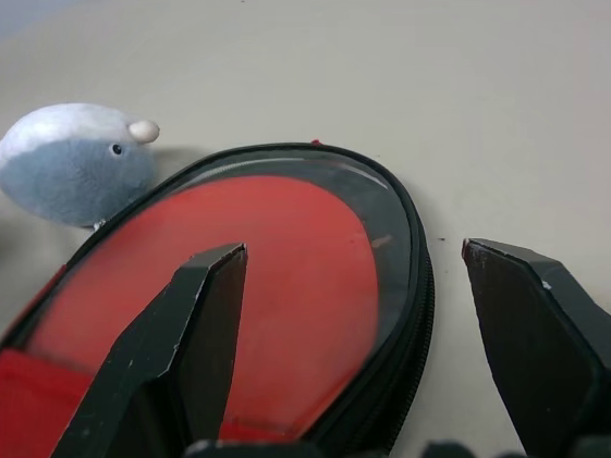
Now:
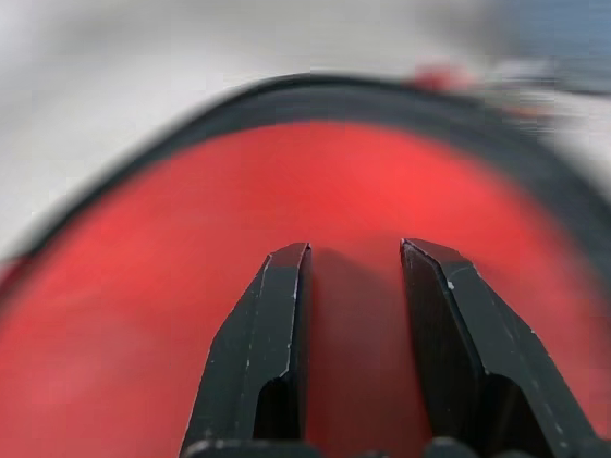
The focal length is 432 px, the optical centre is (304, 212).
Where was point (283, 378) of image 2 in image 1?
on the gripper
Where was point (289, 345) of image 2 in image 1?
on the gripper
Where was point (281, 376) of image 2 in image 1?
on the gripper
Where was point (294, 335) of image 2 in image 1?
on the gripper
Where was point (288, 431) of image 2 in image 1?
on the gripper
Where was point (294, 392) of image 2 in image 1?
on the gripper
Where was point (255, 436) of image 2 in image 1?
on the gripper
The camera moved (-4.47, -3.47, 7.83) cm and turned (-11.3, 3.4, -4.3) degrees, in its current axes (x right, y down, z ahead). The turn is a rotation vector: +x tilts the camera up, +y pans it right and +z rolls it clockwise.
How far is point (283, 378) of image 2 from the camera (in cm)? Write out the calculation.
Match in image 1: it moves with the camera, so can't triangulate
Depth ≈ 6.0 cm
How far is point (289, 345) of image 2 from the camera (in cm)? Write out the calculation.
Match in image 1: it moves with the camera, so can't triangulate
Depth ≈ 6.4 cm
